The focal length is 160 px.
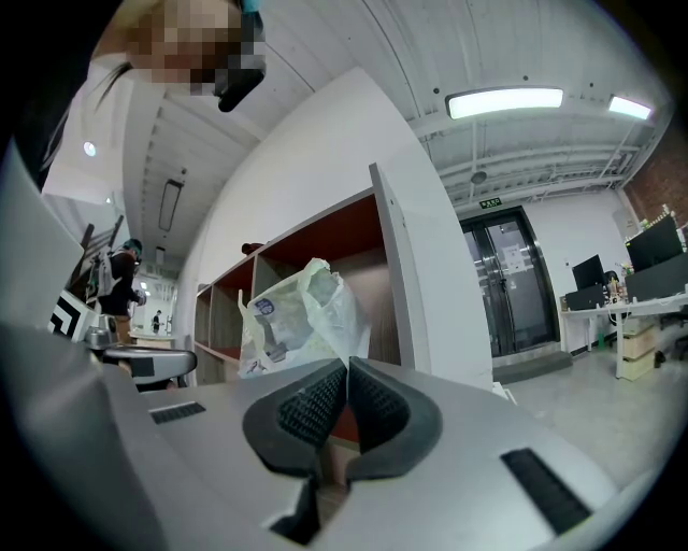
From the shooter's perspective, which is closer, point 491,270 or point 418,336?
point 418,336

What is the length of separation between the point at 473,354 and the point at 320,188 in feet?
1.691

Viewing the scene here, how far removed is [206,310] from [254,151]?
146.1 centimetres

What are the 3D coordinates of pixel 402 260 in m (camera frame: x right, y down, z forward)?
(0.053, -0.014, 0.150)

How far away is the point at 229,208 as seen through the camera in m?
1.000

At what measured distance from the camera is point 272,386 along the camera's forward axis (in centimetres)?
6.5

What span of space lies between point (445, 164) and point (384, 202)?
90.78 inches

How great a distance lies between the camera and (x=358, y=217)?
21.4 cm

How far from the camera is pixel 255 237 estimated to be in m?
0.595

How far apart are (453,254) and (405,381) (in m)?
0.228

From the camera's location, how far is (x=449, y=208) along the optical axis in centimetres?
24.7

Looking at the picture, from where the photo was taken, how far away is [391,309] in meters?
0.262

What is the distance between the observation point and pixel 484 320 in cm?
18.9

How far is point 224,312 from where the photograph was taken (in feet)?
1.434

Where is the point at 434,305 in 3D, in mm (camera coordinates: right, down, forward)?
(135, 45, 230)

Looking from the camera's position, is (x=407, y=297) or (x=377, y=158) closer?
(x=407, y=297)

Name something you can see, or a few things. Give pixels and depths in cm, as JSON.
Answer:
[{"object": "shelf", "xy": [392, 269], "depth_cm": 14.4}]

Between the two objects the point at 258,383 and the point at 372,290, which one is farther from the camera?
the point at 372,290
